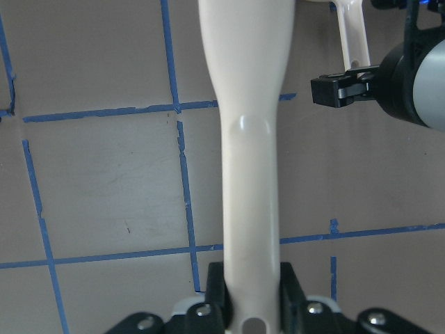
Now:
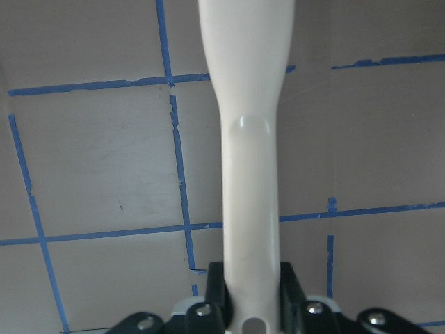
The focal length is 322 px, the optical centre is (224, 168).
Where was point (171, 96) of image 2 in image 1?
[178, 122]
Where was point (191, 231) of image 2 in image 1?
[196, 253]
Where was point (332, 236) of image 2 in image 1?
[334, 258]
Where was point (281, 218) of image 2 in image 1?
[284, 239]
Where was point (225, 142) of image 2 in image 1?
moved
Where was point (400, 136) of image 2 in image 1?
[398, 159]
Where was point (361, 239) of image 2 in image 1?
[364, 260]
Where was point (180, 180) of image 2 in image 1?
[186, 203]
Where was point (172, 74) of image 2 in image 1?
[179, 102]
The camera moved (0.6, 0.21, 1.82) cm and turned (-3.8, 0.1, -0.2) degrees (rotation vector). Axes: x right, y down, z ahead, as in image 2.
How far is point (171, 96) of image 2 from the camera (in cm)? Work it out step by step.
In image 1: (178, 122)
Lens distortion: small
Corrected for the turn = (178, 122) rotated by (3.8, -0.1, 0.2) degrees = (177, 100)
Disparity in x = 177 - 171 = 6 px, too small to triangulate
Depth: about 47.6 cm
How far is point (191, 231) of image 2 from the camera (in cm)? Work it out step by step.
In image 1: (196, 253)
Lens distortion: small
Corrected for the turn = (196, 253) rotated by (3.8, -0.1, 0.2) degrees = (196, 230)
Disparity in x = 196 - 191 = 5 px, too small to triangulate
Depth: about 53.8 cm
